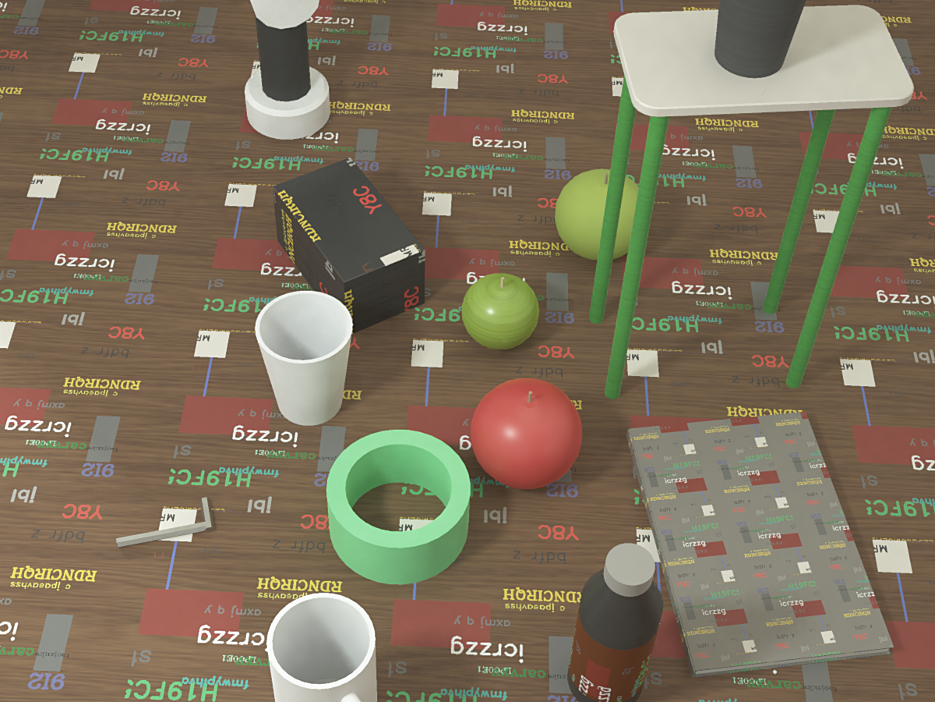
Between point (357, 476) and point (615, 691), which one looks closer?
point (615, 691)

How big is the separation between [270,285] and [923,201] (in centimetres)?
59.3

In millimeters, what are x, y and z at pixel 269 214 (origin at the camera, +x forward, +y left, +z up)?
(1266, 174, 120)

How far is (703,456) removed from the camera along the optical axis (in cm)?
109.6

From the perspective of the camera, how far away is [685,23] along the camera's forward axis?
3.182 feet

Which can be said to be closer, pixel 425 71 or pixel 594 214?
pixel 594 214

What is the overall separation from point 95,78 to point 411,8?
12.81 inches

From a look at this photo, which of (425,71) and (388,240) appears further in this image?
(425,71)

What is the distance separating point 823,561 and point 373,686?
35.0 cm

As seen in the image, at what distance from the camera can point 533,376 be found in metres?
1.16

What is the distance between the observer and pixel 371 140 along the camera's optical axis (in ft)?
4.38

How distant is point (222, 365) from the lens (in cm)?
115.3

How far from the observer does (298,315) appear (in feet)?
3.61

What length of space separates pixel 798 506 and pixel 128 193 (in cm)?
64.0

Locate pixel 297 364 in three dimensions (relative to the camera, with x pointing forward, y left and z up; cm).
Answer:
(104.4, 12.4, -1.0)

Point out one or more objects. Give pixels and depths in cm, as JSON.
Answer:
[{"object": "hex key", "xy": [174, 531], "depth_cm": 104.2}]

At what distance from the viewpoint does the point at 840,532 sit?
1.05 meters

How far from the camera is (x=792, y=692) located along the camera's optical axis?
0.98 m
